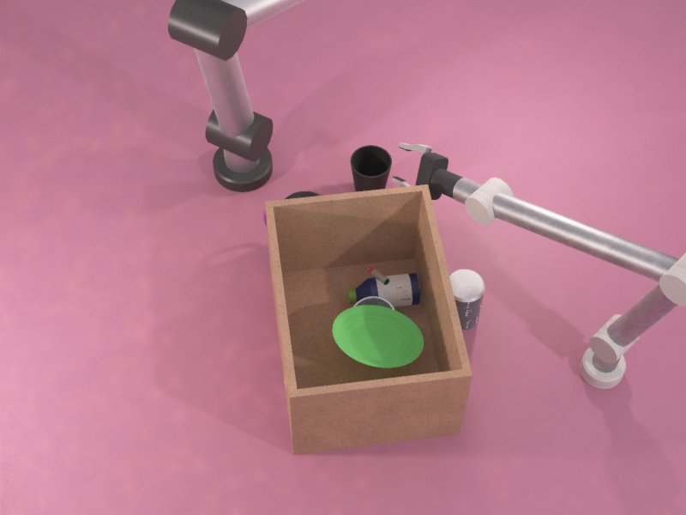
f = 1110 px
<question>How far does the camera sit from the can at pixel (467, 295)?</question>
<answer>2.02 m</answer>
<question>The bottle at pixel (392, 292) closer than 1 m to the lens? Return a boolean.</question>
<answer>False</answer>
<question>Find the depth of the battery at pixel (378, 275).</question>
<answer>2.09 m</answer>
<question>Can you see whether the cup at pixel (370, 167) or the spot at pixel (345, 475) is farther from the camera?</question>
<answer>The cup at pixel (370, 167)</answer>
